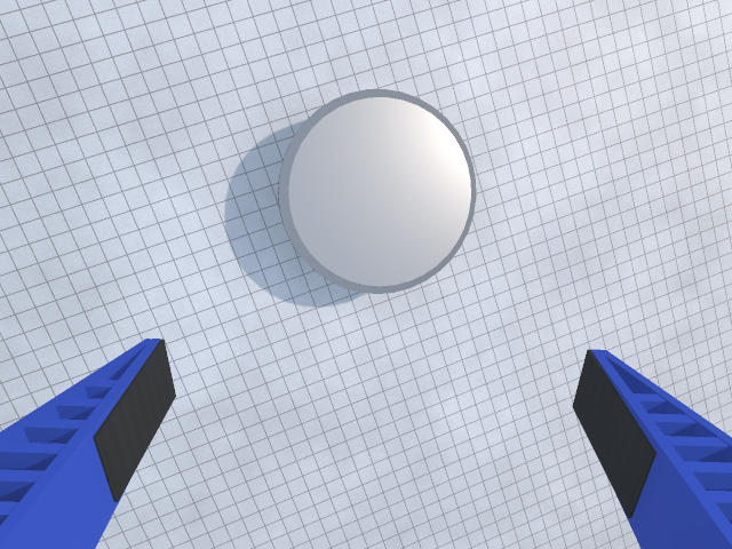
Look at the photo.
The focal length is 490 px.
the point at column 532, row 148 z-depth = 24.9 cm
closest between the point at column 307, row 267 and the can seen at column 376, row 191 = the can seen at column 376, row 191
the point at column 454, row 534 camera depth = 27.2 cm
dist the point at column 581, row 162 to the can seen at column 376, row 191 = 12.2 cm
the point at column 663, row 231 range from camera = 26.9 cm
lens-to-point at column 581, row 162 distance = 25.5 cm
